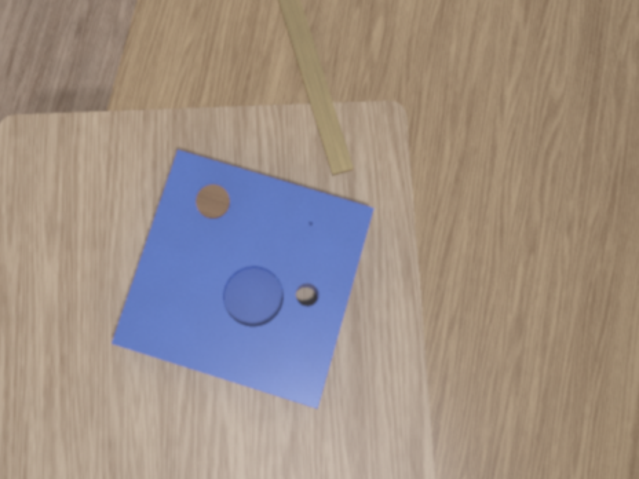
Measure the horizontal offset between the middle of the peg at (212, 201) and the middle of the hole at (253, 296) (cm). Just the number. 9.4
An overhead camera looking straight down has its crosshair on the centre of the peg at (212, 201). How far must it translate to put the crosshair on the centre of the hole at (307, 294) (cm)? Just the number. 12.1
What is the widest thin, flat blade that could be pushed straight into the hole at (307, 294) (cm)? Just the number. 2.1
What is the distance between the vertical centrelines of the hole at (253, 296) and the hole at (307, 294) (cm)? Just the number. 4.9
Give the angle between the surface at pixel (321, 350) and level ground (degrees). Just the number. 0
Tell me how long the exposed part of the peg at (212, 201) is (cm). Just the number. 0.7
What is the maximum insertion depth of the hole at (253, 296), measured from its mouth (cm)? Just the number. 2.0
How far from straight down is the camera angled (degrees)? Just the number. 9
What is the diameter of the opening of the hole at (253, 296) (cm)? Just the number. 5.5
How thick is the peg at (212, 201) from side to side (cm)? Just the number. 3.1
